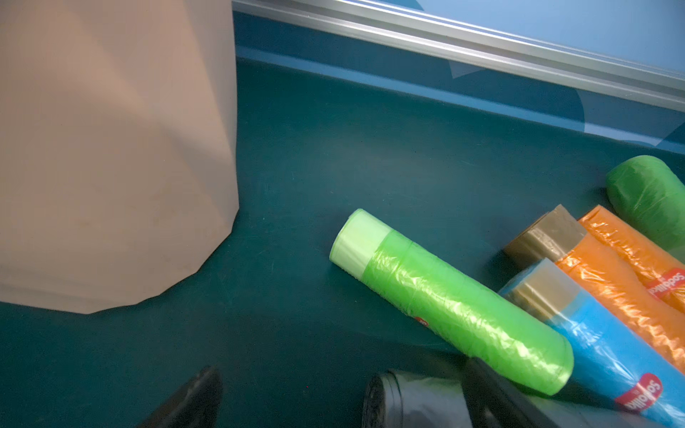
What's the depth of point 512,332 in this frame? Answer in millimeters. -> About 136 millimeters.
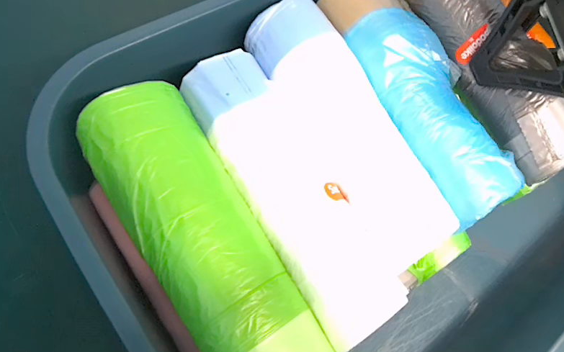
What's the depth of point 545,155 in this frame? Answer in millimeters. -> About 241 millimeters.
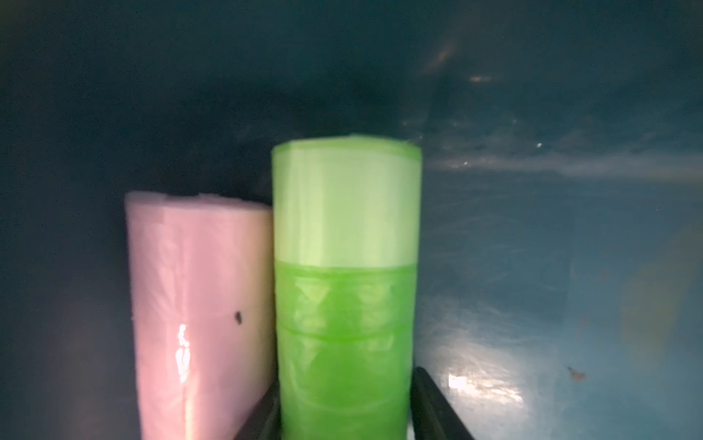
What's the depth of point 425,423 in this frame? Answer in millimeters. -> About 75 millimeters.
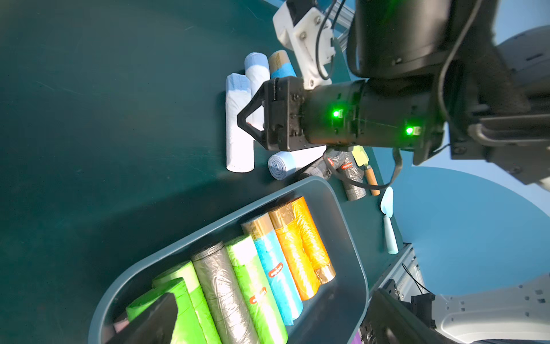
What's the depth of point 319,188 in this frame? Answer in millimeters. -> About 353 millimeters.
